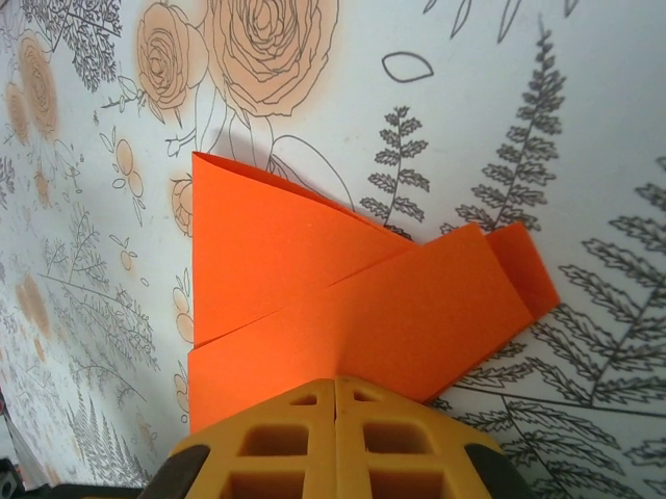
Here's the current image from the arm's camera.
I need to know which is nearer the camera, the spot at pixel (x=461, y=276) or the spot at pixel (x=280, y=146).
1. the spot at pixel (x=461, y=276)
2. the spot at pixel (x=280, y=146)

1

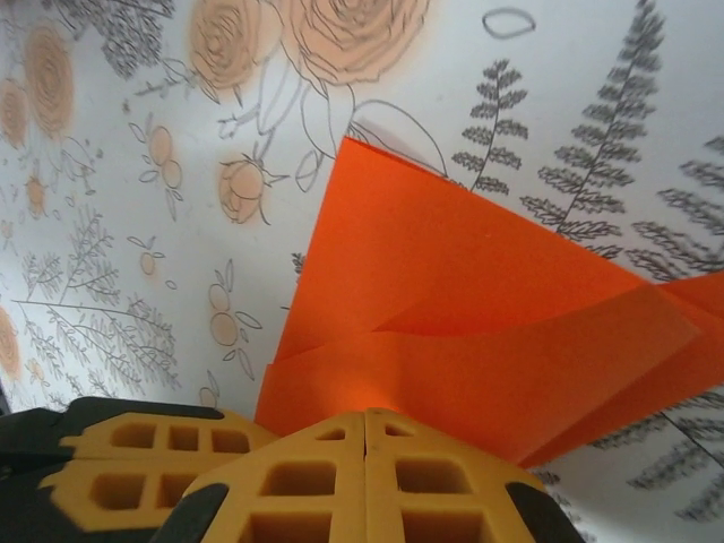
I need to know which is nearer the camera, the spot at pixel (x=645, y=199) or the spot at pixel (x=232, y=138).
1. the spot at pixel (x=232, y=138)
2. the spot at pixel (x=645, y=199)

2

